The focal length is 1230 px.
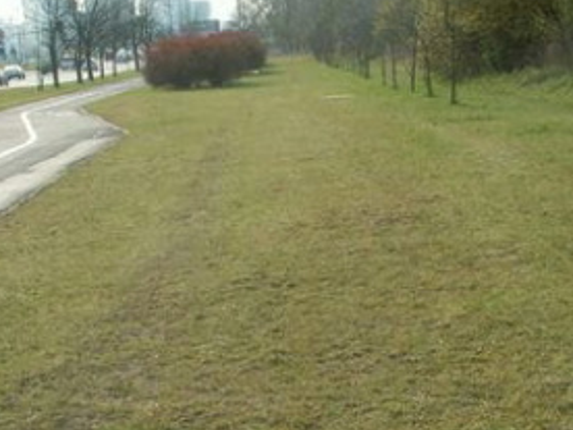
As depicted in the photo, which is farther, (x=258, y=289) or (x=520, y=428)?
(x=258, y=289)

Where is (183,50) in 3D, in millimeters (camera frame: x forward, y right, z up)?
(64535, -5238, 8361)

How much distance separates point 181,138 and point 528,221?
56.6 feet

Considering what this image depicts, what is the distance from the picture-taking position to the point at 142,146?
1099 inches

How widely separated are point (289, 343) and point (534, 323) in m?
1.76

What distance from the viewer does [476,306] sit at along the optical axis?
9.42 metres

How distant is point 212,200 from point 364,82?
36241 millimetres

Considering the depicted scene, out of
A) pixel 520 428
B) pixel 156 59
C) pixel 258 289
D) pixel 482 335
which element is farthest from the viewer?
pixel 156 59

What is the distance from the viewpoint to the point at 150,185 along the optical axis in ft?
64.5

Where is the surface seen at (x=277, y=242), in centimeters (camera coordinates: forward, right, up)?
(1318, -10, -29)

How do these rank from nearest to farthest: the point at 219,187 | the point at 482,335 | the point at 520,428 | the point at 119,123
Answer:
the point at 520,428 → the point at 482,335 → the point at 219,187 → the point at 119,123

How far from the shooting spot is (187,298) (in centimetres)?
1060

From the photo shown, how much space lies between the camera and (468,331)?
28.4ft

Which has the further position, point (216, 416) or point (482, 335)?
point (482, 335)

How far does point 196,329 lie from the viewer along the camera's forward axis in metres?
9.38

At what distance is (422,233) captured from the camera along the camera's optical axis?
1303 centimetres

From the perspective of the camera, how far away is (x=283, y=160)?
71.4 feet

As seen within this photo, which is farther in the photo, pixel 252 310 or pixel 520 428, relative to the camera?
pixel 252 310

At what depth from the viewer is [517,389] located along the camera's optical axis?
7.14 metres

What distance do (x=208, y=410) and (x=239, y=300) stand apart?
10.7 feet

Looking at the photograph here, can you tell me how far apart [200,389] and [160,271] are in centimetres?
440

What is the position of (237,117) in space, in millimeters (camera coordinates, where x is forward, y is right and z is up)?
(35930, -1390, 2786)

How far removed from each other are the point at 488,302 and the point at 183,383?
2834 millimetres
